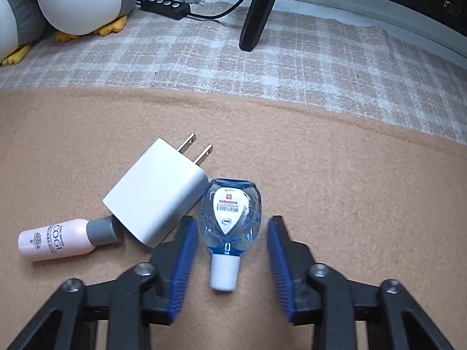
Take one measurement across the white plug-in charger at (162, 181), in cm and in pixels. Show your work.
Real size ≈ 3.8 cm
Endpoints: (138, 159), (191, 207)
Size in pixels = √((191 - 138)² + (207 - 159)²) = 72 px
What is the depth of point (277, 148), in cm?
15.4
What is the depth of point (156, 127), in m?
0.164
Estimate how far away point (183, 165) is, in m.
0.123
